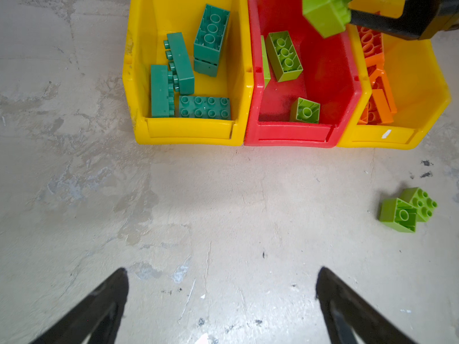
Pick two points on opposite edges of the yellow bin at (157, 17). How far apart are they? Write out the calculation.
Actual span ≈ 12.1 cm
Edges: (122, 72), (252, 72)
Span in pixels = 252 − 122 = 130 px
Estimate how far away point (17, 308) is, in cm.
18.5
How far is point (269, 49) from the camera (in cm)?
28.1
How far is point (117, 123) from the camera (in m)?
0.240
